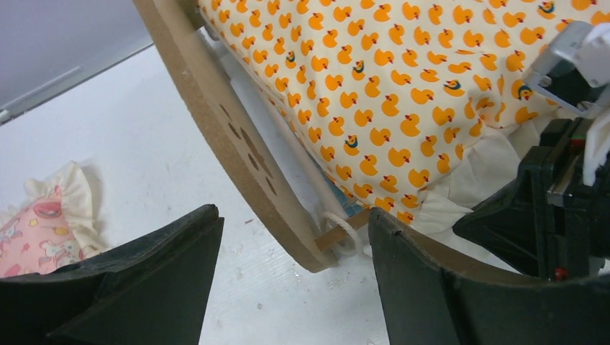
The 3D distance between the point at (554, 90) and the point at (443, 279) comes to 15 cm.
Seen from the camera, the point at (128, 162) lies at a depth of 48 cm.
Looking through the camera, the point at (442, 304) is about 7 cm away.
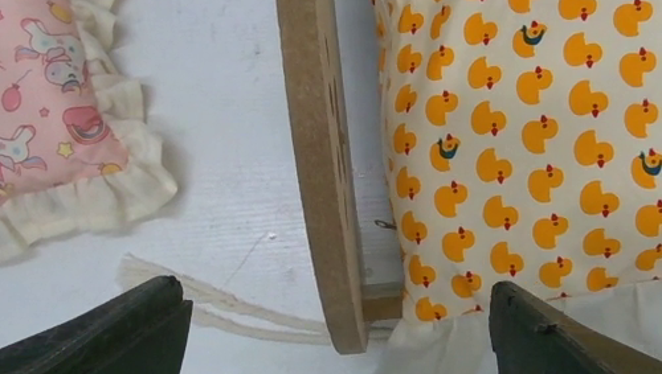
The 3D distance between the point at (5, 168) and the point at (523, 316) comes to 39 cm.
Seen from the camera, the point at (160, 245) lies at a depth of 44 cm.
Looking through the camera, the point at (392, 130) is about 29 cm away.
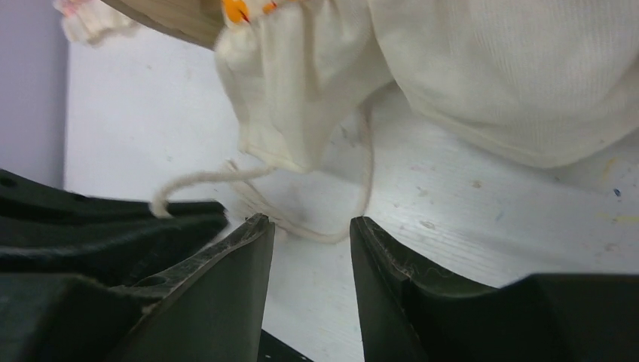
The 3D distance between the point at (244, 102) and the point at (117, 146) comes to 35 cm.
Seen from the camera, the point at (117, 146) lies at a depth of 46 cm.
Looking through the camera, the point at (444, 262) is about 23 cm away.
